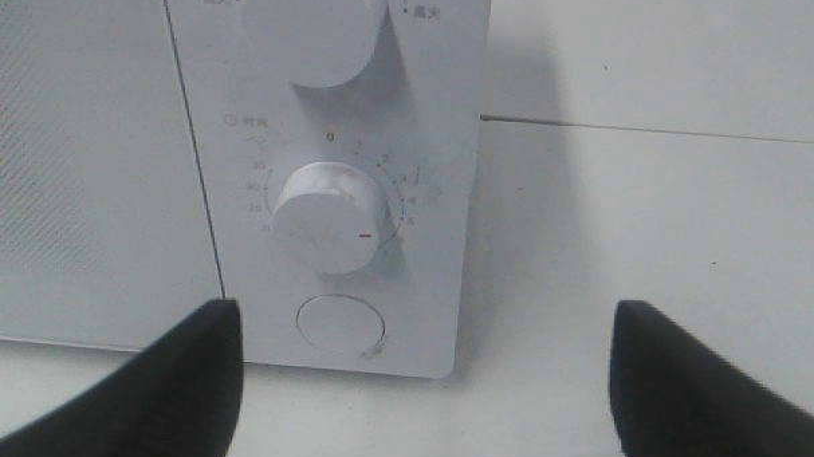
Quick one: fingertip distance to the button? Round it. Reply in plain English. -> I estimate 6 inches.
